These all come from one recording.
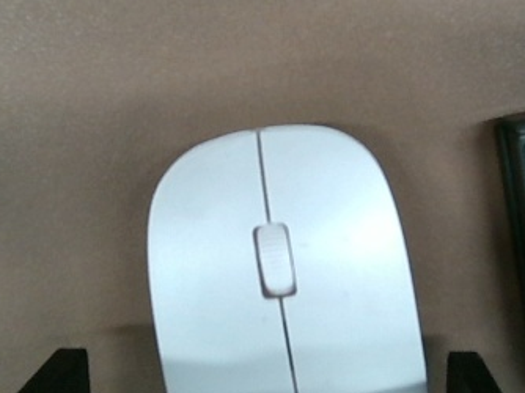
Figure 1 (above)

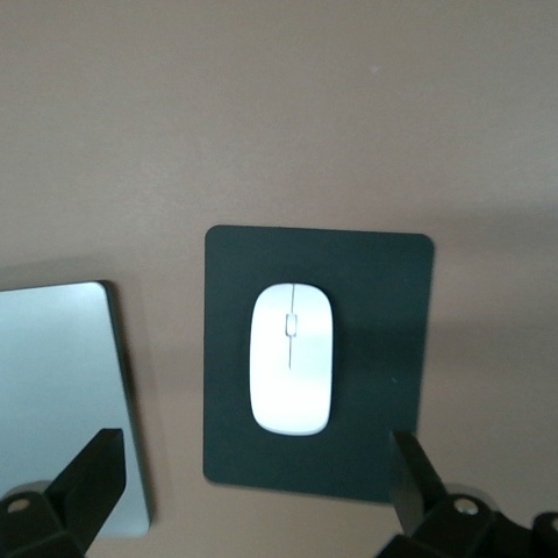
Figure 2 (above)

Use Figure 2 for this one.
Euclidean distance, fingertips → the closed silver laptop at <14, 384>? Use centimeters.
28 centimeters

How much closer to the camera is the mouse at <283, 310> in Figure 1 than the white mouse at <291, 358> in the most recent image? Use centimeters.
19 centimeters

